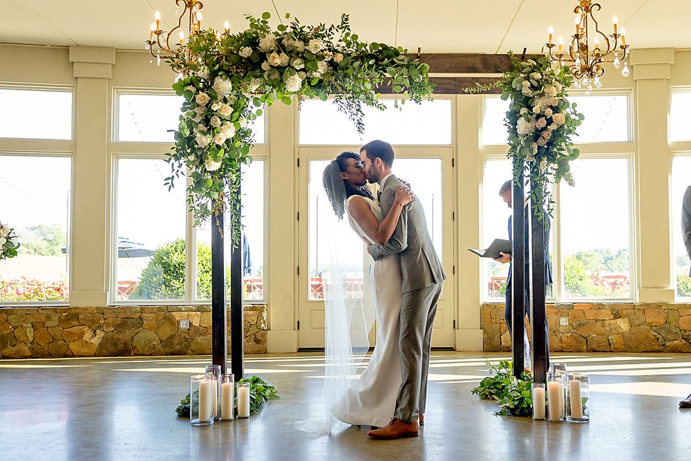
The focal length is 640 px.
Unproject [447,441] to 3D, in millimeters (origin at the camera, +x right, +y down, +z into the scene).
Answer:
(555, 1151, 3473)

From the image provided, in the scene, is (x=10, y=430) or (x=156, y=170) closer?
(x=10, y=430)

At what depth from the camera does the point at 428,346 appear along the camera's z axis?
3666 mm

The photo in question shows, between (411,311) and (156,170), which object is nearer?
(411,311)

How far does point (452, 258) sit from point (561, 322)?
4.63ft

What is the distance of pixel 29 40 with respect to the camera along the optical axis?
7051 mm

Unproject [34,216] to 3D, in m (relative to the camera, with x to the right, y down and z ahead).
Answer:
(-3.54, -0.16, 7.27)

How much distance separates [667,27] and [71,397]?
6.61m

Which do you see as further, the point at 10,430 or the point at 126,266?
the point at 126,266

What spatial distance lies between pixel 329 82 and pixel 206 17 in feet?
9.68

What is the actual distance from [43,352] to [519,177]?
5.51 m

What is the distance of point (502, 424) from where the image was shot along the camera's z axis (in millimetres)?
3867

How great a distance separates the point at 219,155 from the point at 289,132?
371 cm

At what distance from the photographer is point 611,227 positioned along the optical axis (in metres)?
7.42

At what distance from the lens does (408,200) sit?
11.5 ft

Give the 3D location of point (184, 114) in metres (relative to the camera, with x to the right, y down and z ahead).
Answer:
(-0.98, -0.71, 3.89)

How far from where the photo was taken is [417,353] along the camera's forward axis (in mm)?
3494

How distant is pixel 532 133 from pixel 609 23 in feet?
10.6

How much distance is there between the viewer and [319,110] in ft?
24.8

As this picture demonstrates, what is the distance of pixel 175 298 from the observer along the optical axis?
7.35 m

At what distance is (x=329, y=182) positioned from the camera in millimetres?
3703
